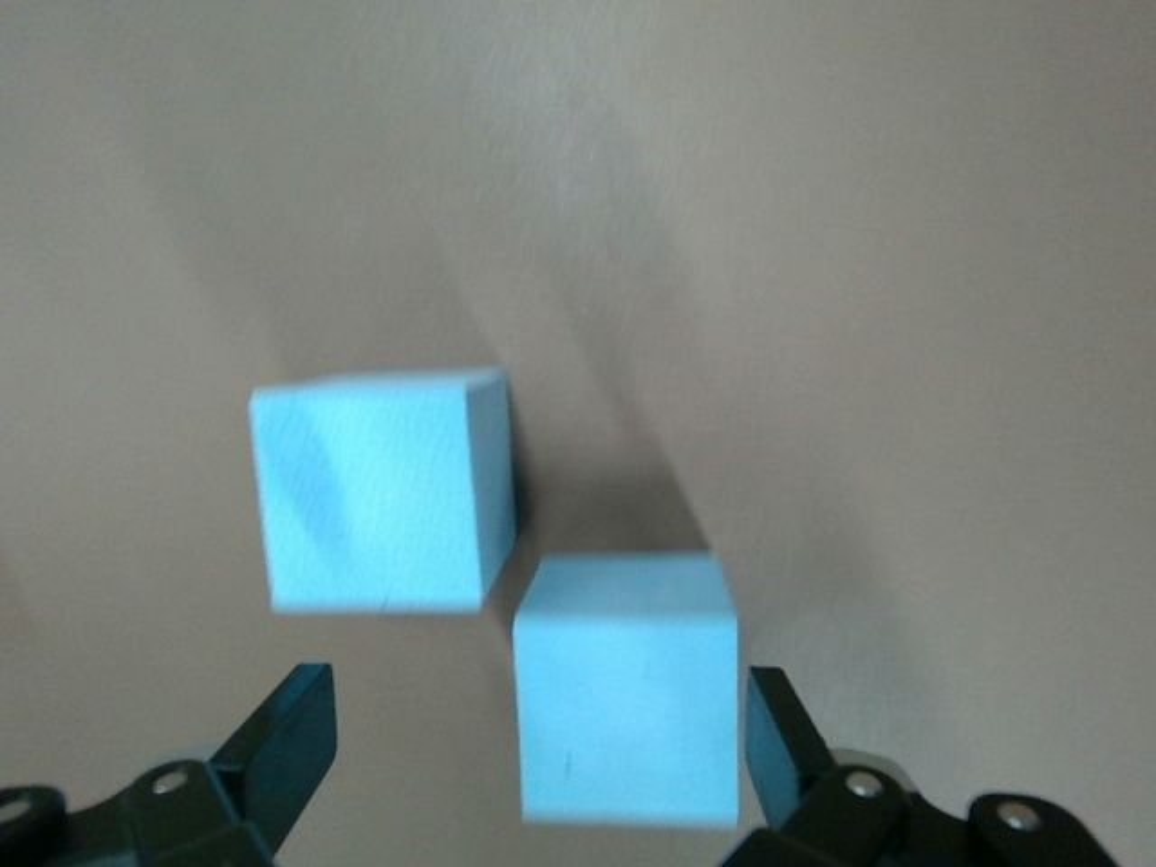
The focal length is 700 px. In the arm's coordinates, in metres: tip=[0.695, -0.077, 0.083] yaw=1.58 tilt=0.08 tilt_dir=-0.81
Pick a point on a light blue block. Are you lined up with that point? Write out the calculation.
Light blue block: at (624, 636)
Spot straight below the gripper: (552, 651)
Offset right in the picture ≈ 0.020 m
Offset up in the picture ≈ 0.005 m
Picture right, in the arm's axes = (cos(yaw), sin(yaw)) = (cos(1.58), sin(1.58)) = (-0.009, 1.000)
Picture up, in the arm's axes = (-sin(yaw), cos(yaw)) = (-1.000, -0.009)
Move = offset right × picture right + offset up × picture up = 0.020 × (-0.009, 1.000) + 0.005 × (-1.000, -0.009) = (-0.005, 0.020) m
Goal = tip + move = (0.695, -0.077) + (-0.005, 0.020) = (0.690, -0.057) m
Length of the move = √((-0.005)² + 0.020²) = 0.021 m
Lined up (within 0.02 m)? 0.021 ≥ 0.02, so no
